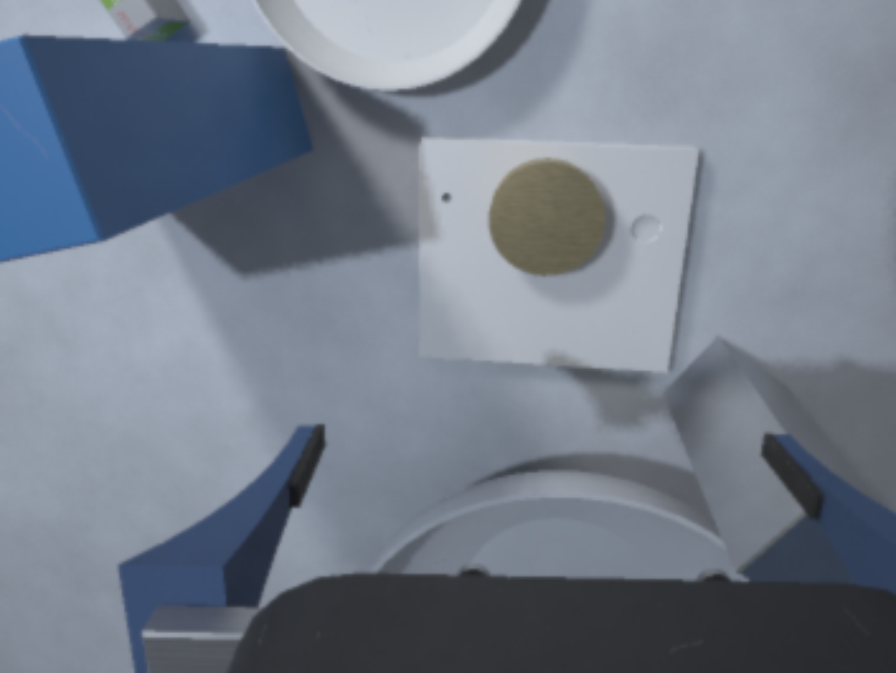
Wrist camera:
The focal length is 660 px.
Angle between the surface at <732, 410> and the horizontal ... 90 degrees
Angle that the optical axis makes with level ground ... 66 degrees
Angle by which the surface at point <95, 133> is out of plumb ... 0 degrees
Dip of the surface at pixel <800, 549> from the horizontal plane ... 0 degrees
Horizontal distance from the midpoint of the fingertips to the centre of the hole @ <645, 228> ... 5.0 centimeters
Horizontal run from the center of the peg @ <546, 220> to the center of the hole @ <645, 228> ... 4.4 centimeters
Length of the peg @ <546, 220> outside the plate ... 1.3 centimeters
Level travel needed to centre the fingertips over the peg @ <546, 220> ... 2.4 centimeters
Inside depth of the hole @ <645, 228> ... 0.3 centimeters
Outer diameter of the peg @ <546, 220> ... 4.8 centimeters
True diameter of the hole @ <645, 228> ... 1.3 centimeters
